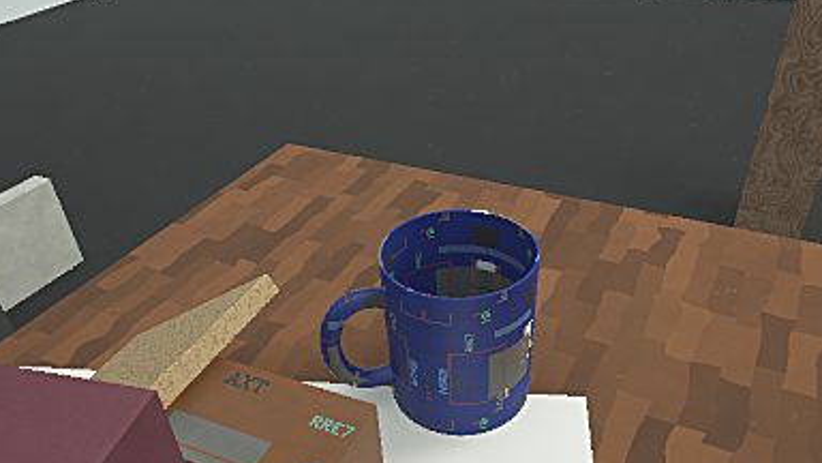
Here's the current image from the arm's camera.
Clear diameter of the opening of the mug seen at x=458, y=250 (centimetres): 7.2 centimetres
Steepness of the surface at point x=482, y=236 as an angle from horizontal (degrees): 90 deg
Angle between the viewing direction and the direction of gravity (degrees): 58 deg
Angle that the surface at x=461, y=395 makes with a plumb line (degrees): 1 deg
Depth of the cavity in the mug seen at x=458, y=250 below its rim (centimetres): 8.1 centimetres
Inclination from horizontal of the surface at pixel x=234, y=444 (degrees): 0 deg
